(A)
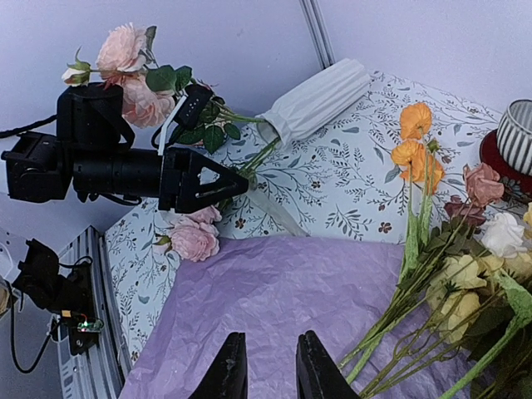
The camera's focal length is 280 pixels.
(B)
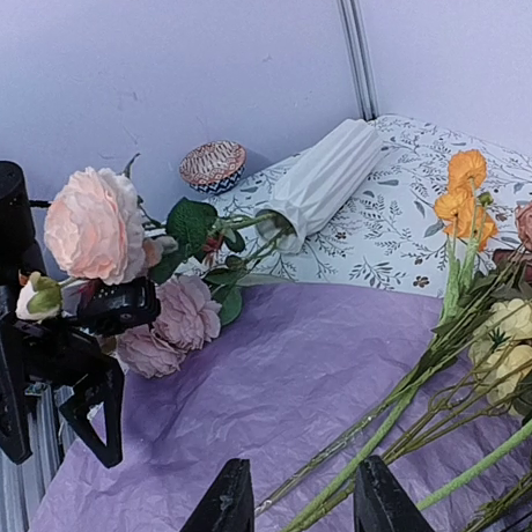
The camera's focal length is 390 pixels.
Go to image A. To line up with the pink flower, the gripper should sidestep left.
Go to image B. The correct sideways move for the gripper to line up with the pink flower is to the left.
